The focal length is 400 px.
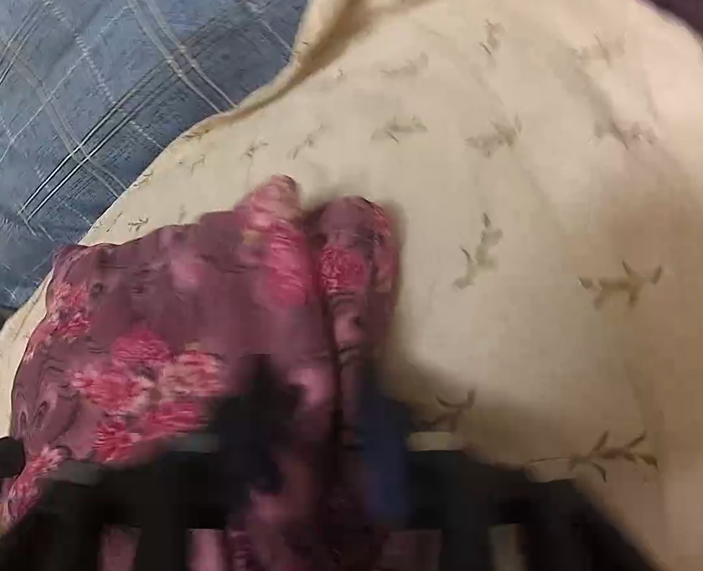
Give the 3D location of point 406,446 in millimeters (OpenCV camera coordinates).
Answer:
(14, 38, 90)

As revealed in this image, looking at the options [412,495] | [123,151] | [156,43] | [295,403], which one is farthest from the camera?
[123,151]

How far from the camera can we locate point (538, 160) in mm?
125

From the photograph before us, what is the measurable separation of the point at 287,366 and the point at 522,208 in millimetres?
91

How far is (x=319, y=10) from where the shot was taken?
214mm

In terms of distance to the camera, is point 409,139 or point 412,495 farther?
point 409,139

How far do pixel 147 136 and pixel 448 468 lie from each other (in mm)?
359

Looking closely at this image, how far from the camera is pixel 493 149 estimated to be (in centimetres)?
13.7

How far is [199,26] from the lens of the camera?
0.807 feet

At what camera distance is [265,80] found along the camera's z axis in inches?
10.79

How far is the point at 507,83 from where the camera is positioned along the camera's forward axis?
0.142 metres

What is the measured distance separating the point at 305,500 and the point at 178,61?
321 mm

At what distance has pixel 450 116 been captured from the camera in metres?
0.155

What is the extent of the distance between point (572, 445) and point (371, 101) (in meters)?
0.175

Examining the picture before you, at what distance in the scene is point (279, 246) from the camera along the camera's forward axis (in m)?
0.137

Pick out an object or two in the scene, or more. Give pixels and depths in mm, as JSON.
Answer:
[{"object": "cream cloth", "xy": [560, 207], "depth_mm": 115}]

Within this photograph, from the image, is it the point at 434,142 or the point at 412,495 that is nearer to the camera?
the point at 412,495

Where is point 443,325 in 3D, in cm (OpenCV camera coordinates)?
(2.9, 1.3, 12.3)
